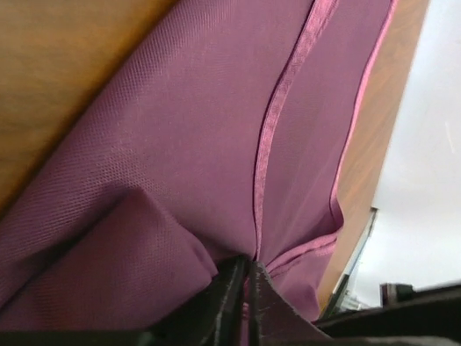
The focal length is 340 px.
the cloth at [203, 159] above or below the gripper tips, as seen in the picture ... above
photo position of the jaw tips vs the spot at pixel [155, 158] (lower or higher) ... lower
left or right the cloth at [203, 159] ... left
